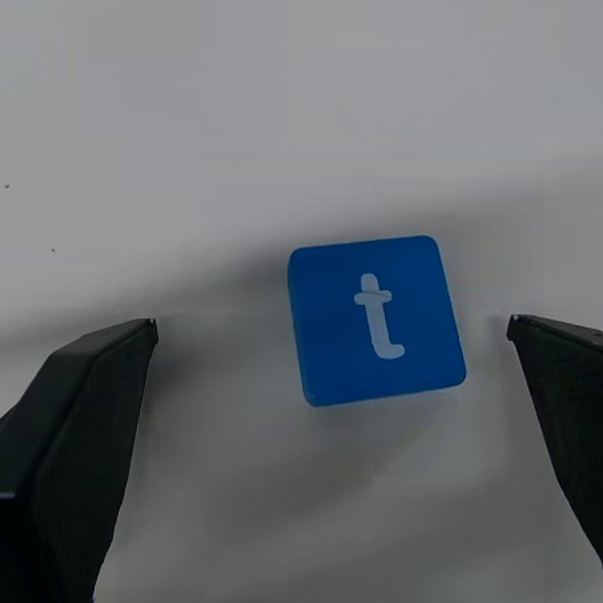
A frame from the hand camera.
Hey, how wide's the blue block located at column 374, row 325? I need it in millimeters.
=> 35 mm
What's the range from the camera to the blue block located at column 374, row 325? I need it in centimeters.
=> 11.4 cm
